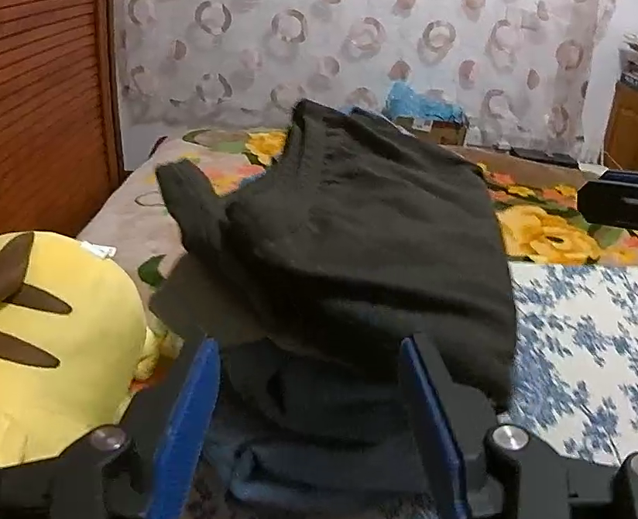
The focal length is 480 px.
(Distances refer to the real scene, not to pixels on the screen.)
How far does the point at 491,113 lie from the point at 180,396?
7.058 feet

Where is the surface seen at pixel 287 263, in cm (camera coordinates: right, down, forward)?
(-1.1, 0.1, 16.2)

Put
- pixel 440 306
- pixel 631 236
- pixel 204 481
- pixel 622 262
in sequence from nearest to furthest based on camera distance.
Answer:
1. pixel 440 306
2. pixel 204 481
3. pixel 622 262
4. pixel 631 236

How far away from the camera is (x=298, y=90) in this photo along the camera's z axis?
1.951m

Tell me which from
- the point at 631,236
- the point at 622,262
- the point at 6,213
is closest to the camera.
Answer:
the point at 6,213

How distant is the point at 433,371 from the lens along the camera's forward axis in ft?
0.328

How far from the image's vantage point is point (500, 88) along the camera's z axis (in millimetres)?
1906

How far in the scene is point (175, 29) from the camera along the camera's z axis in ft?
5.863

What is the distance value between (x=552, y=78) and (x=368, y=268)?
6.996 feet

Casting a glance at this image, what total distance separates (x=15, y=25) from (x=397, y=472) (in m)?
0.834

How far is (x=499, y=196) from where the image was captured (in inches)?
46.84

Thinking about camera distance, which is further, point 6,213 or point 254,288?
point 6,213

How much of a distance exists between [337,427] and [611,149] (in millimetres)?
2395

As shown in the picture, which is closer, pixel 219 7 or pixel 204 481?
pixel 204 481

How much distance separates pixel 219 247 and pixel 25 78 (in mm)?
759

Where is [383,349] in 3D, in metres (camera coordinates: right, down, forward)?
(0.023, 0.032, 0.167)

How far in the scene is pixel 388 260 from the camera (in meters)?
0.172

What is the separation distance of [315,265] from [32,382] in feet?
1.155

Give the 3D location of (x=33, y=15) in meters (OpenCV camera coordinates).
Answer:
(-0.510, -0.425, 0.652)

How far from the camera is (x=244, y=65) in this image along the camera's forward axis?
1.888 metres

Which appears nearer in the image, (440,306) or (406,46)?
(440,306)

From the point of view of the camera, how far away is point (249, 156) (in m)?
1.222

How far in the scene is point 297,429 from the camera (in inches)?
7.36
